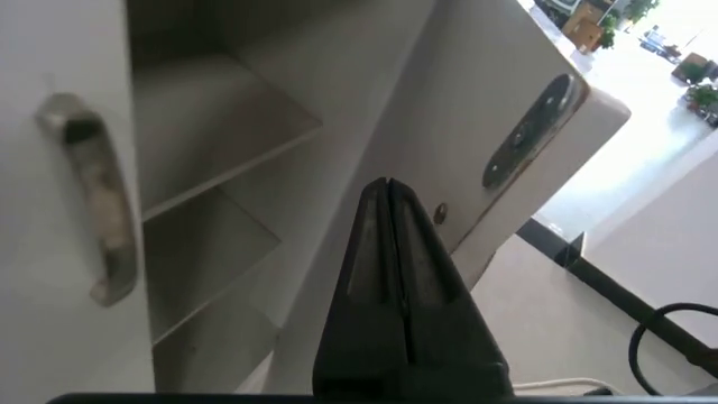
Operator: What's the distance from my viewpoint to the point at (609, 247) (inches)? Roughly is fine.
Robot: approximately 45 in
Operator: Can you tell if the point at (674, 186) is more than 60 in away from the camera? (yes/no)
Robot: no
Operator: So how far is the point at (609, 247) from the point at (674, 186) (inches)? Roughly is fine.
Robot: approximately 9 in
